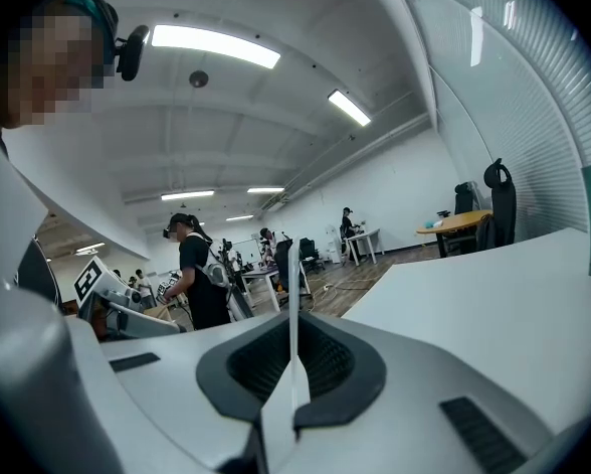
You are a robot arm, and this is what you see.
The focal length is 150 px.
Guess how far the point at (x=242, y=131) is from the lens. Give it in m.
3.07 metres.
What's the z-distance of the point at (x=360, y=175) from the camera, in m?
4.19 metres.
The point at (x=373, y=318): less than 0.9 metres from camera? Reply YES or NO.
YES.
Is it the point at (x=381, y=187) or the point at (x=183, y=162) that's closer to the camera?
The point at (x=183, y=162).
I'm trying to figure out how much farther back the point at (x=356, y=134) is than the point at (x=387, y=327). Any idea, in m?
2.78 metres.
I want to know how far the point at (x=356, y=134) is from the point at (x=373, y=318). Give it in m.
4.03 metres.
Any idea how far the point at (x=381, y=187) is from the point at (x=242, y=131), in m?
3.86 metres.
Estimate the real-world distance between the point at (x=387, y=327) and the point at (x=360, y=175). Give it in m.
4.69 metres.
